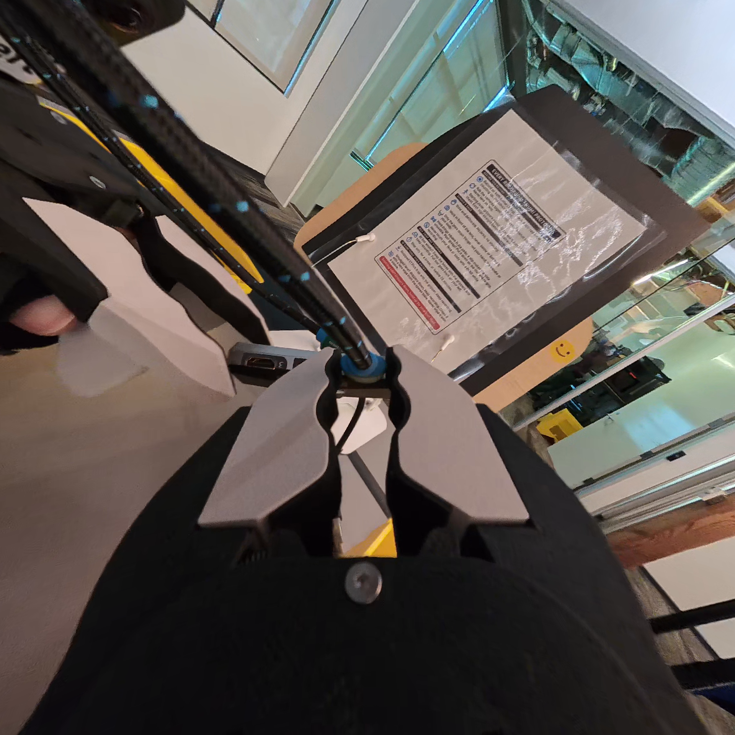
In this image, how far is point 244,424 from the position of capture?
8.7 centimetres

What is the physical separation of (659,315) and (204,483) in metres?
4.972

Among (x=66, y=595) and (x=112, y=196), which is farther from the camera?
(x=66, y=595)

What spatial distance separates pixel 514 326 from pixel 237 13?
129.02 inches

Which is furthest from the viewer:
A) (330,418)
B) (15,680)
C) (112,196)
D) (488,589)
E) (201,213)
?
(201,213)

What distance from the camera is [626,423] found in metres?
3.736

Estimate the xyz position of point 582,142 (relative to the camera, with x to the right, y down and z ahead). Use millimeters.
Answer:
(268, -281, 385)

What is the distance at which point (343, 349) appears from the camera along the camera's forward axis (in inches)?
3.78

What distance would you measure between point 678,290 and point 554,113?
454.1cm

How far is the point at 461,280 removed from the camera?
0.364 m

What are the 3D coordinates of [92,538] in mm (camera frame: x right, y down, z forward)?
(-191, 119, 214)

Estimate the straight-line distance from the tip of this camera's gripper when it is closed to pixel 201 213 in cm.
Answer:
35.9

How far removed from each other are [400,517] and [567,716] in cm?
4.3

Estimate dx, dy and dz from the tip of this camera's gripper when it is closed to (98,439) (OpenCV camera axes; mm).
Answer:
(-218, 65, 106)

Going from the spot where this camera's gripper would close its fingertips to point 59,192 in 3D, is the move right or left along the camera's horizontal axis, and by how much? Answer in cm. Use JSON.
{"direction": "left", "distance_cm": 11.8}

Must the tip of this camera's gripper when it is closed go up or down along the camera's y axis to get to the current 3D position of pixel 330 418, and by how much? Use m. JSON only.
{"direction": "down", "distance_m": 0.024}

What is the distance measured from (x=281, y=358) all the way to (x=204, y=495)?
0.091 meters

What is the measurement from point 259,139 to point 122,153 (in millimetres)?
3583

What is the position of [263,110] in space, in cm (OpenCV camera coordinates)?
(-92.7, -228.8, 274.1)

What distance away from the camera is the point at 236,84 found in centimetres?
248.1

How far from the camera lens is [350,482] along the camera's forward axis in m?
0.414

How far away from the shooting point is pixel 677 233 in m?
0.369

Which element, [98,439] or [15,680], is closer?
[15,680]

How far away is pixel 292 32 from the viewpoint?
8.107 feet

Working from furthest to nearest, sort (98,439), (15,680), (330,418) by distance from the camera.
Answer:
(98,439) → (15,680) → (330,418)

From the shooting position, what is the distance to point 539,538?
0.197 ft

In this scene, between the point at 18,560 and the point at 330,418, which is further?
the point at 18,560
